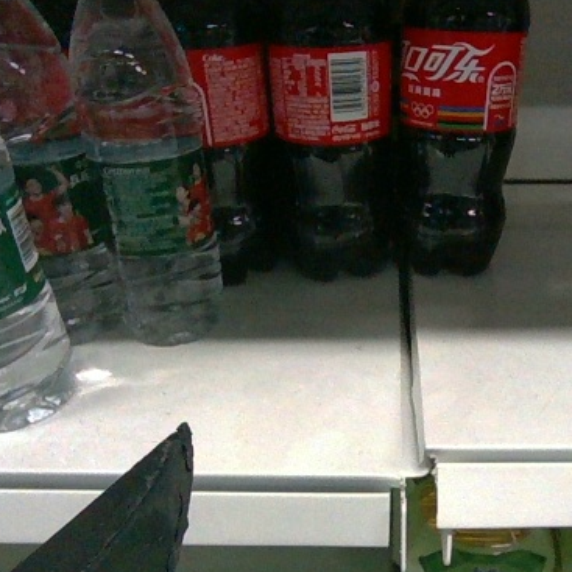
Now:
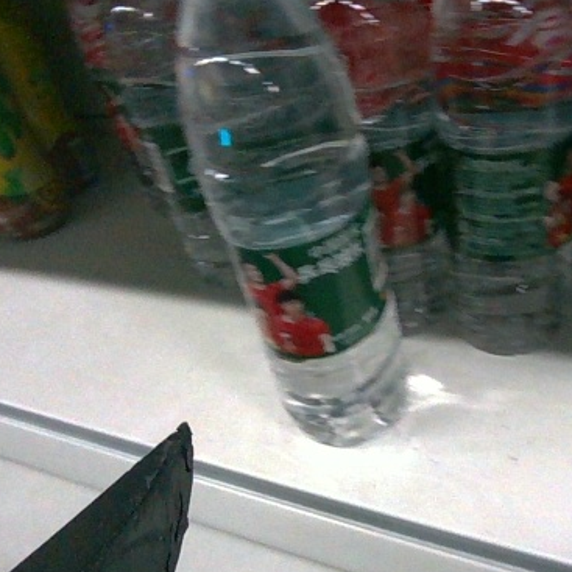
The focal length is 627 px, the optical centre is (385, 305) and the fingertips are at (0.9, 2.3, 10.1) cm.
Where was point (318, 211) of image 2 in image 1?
out of view
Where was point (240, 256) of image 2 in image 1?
out of view
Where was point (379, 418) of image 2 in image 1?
[45, 401]
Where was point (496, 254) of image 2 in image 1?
[143, 250]
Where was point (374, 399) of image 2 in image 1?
[41, 385]
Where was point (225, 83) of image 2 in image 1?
out of view
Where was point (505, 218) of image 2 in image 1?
[146, 217]
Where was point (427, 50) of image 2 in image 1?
[69, 90]
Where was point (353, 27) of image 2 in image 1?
out of view
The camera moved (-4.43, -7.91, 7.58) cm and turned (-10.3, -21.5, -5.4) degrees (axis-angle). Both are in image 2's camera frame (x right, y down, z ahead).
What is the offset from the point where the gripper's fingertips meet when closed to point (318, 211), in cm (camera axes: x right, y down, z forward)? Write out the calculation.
Same point in image 1: out of view, so can't triangulate
Depth by eye ≈ 22.0 cm
Right of the camera = (x - centre x) * depth / focal length = (318 - 385) * 22.0 / 627 = -2.4 cm
Down from the camera = (y - centre y) * depth / focal length = (211 - 305) * 22.0 / 627 = -3.3 cm
From the fingertips = (right, down, depth) - fingertips = (-2.4, -3.3, 22.0) - (0.9, 2.3, 10.1) = (-3.3, -5.6, 11.9) cm
If I closed now, would that point be between the fingertips? no
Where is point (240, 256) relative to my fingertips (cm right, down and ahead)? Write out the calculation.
Same point in image 1: out of view, so can't triangulate
Depth by eye ≈ 23.1 cm
Right of the camera = (x - centre x) * depth / focal length = (240 - 385) * 23.1 / 627 = -5.3 cm
Down from the camera = (y - centre y) * depth / focal length = (256 - 305) * 23.1 / 627 = -1.8 cm
From the fingertips = (right, down, depth) - fingertips = (-5.3, -1.8, 23.1) - (0.9, 2.3, 10.1) = (-6.2, -4.1, 13.0) cm
If I closed now, would that point be between the fingertips? no
